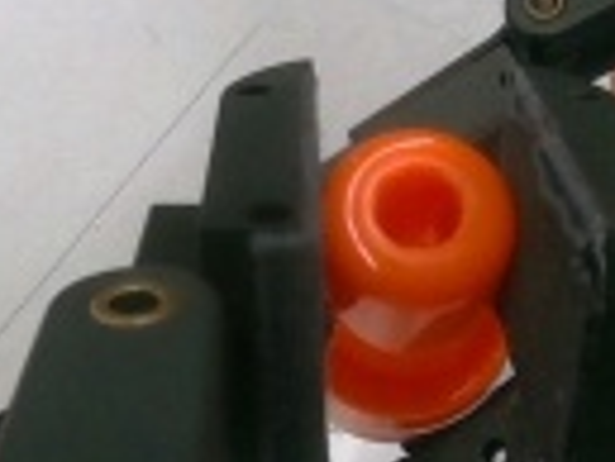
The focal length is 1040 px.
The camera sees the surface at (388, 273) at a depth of 10.0 centimeters.
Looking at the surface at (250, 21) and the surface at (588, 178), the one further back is the surface at (250, 21).
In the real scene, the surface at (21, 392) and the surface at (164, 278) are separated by 1.6 centimeters, point to point.
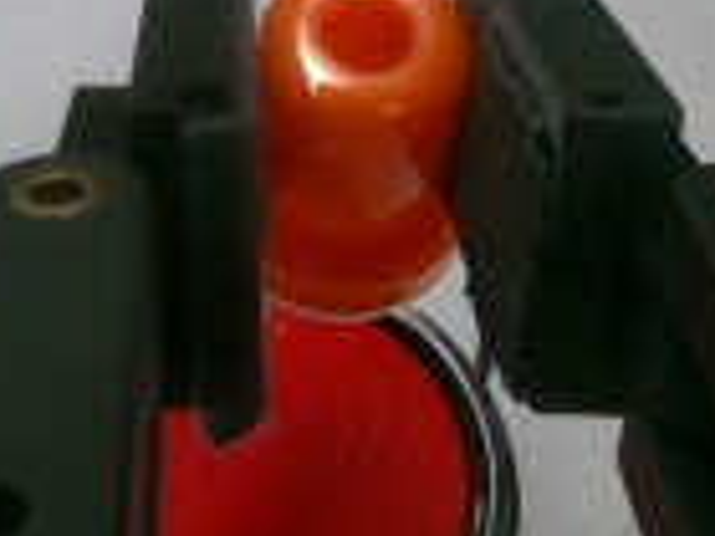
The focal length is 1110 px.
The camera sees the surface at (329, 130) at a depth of 9.7 centimeters.
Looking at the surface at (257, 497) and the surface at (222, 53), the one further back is the surface at (257, 497).
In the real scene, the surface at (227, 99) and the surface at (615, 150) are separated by 2.8 centimeters, point to point.
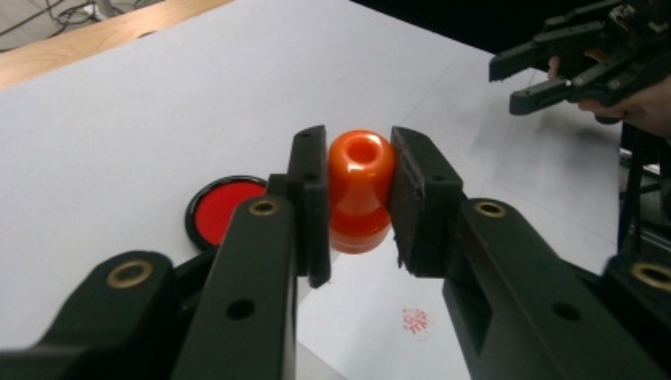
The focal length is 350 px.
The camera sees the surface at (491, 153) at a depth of 32.7 centimeters.
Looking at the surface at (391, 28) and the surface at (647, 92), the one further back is the surface at (391, 28).
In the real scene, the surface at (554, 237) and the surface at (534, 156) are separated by 9.5 centimeters, point to point.
